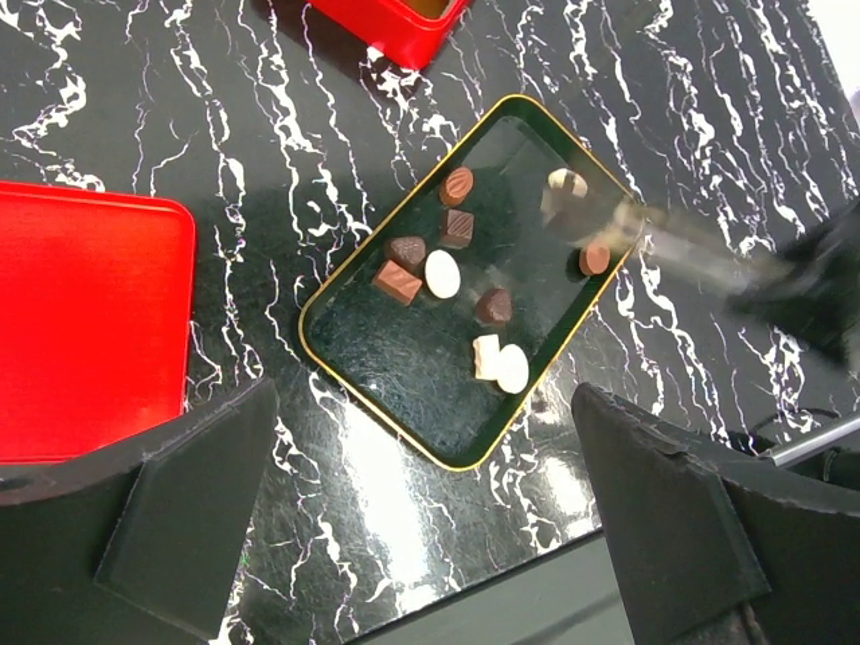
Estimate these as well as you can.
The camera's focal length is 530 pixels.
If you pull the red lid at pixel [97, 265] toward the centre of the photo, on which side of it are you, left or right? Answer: right
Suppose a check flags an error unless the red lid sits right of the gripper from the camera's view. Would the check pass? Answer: no
